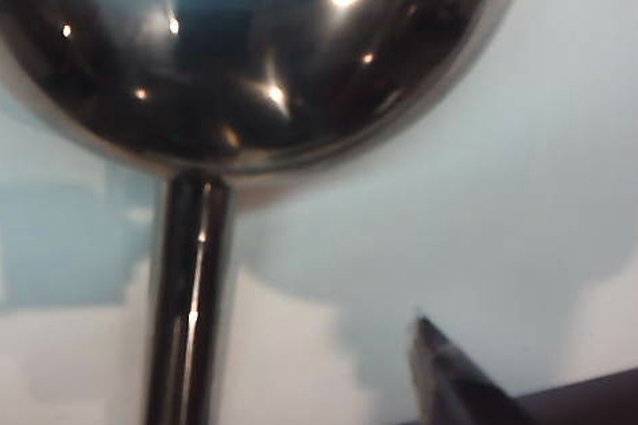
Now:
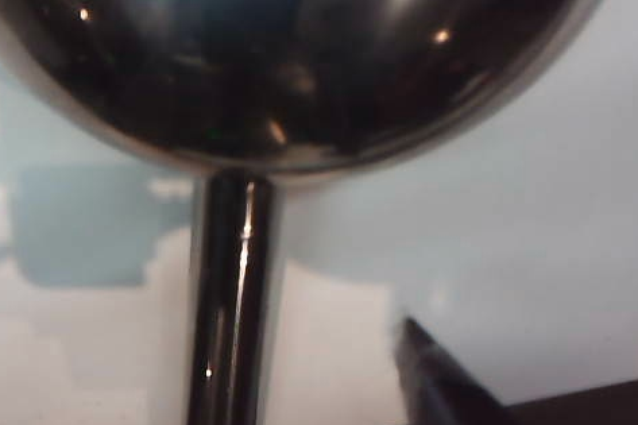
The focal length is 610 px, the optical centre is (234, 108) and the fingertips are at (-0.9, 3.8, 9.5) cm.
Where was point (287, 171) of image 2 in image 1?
[239, 172]
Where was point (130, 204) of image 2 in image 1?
[108, 230]
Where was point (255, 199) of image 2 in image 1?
[211, 200]
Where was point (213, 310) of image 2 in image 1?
[171, 317]
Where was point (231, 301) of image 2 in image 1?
[187, 306]
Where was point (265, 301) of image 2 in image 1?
[217, 304]
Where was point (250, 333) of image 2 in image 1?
[203, 337]
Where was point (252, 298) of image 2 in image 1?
[206, 301]
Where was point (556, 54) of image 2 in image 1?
[457, 77]
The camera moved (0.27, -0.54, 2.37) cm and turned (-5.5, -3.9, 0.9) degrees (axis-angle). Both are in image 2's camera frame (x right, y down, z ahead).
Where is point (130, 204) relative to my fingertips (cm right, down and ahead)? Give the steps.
Match in image 1: (108, 230)
Lens distortion: small
With the camera's turn undone = (108, 230) rotated by (5.5, 3.9, -0.9) degrees = (154, 171)
Disparity in y = 171 - 204 = -33 px
Pixels from centre = 171 - 108 = 63 px
Depth = (focal length * move down - pixels from centre * move ahead) / disparity = (610 * (-0.54) - 63 * 2.37) / (-33) = (-329.4 - 149.31) / (-33) = -478.71 / (-33) = 14.5 cm
Right of the camera = (x - centre x) * depth / focal length = (130 - 234) * 14.5 / 610 = -2.5 cm
Down from the camera = (y - centre y) * depth / focal length = (204 - 108) * 14.5 / 610 = 2.3 cm
From the fingertips = (right, down, depth) - fingertips = (-2.5, 2.3, 14.5) - (-0.9, 3.8, 9.5) = (-1.6, -1.5, 5.0) cm
Between the fingers? no
